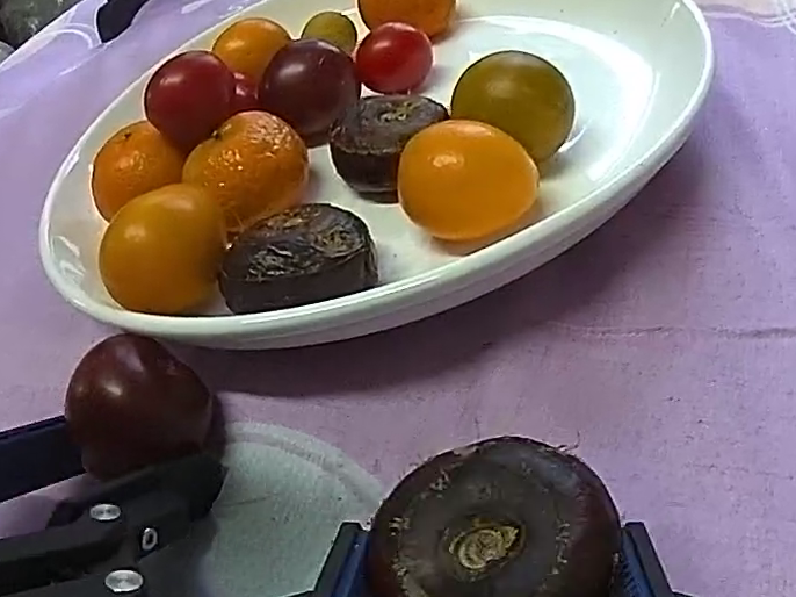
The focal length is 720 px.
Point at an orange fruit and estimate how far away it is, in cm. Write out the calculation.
Location: (468, 175)
Edges: (397, 180), (537, 180)
Span in pixels = 537 − 397 = 140 px
Physical span ≈ 3.9 cm
Distance from the camera = focal length × physical span ÷ span in pixels = 720 × 3.9 ÷ 140 = 20.1 cm
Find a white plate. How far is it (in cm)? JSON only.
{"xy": [629, 38], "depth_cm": 25.7}
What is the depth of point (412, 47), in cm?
25.7
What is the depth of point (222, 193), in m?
0.212
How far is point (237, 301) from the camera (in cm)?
18.0
